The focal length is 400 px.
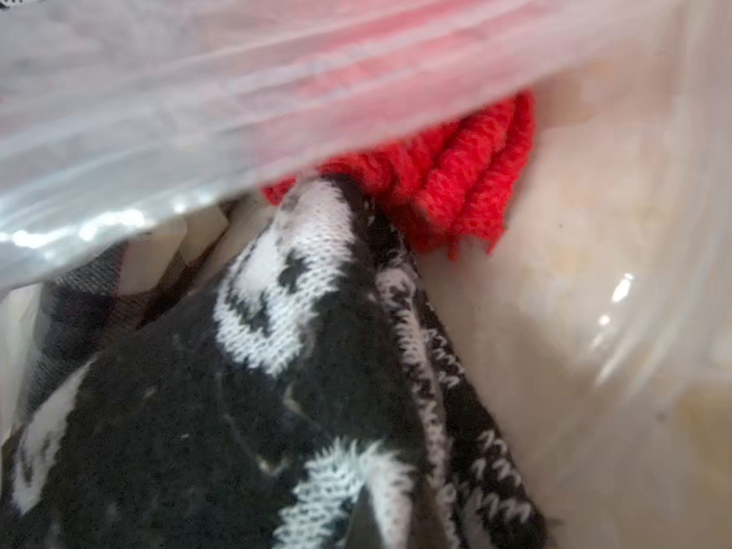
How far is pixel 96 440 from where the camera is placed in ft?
0.468

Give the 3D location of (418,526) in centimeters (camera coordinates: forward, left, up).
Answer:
(7.3, -1.0, -4.5)

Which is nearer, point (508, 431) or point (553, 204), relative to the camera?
point (508, 431)

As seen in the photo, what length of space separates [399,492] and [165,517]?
0.077 meters

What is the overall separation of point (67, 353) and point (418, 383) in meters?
0.244

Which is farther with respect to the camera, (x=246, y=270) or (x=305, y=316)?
(x=246, y=270)

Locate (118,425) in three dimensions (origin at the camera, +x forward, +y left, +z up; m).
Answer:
(0.140, 0.085, -0.049)

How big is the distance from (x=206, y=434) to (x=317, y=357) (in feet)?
0.149

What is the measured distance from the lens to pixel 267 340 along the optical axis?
0.382ft

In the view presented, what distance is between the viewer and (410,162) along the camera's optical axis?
5.54 inches

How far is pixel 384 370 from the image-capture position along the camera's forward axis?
9.6cm

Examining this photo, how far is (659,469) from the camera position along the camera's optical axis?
0.097 meters

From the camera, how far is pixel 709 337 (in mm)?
101

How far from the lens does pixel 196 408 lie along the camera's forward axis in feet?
0.409

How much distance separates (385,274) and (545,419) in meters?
0.065

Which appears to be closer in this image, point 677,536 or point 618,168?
point 677,536

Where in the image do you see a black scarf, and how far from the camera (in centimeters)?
(188, 463), 11.7 centimeters

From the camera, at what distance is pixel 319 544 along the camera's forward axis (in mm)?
87
